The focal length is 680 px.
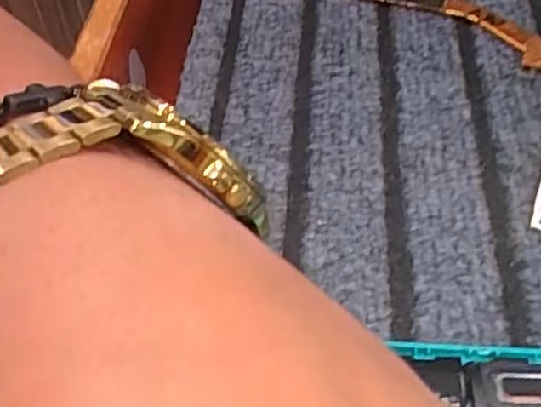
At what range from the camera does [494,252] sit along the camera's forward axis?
9.03 inches

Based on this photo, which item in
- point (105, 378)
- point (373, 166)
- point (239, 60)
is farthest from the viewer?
point (239, 60)

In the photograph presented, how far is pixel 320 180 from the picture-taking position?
0.253m

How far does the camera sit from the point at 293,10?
32.6 centimetres

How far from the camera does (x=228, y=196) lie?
0.138 meters

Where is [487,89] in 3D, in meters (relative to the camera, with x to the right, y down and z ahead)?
(0.090, -0.047, 0.280)

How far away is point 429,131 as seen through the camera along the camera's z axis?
0.875 ft

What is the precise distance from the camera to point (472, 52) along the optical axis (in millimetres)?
294

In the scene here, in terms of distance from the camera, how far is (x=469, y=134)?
263 millimetres

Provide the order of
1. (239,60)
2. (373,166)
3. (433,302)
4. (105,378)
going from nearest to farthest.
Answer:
(105,378) → (433,302) → (373,166) → (239,60)

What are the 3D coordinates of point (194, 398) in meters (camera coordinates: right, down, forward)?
(-0.011, 0.027, 0.095)

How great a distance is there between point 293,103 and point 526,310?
123mm

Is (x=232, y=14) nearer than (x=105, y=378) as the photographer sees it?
No

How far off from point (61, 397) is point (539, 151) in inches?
8.36

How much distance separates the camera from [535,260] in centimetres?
22.6

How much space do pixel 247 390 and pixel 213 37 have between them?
0.247 m

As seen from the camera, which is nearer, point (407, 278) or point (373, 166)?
point (407, 278)

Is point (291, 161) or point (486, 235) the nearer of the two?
point (486, 235)

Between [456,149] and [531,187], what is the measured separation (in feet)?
0.099

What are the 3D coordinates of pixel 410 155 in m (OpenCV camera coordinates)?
(0.053, -0.019, 0.259)

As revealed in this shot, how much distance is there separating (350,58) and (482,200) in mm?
93

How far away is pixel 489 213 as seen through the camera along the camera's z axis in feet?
0.788

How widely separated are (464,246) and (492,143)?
0.052 m
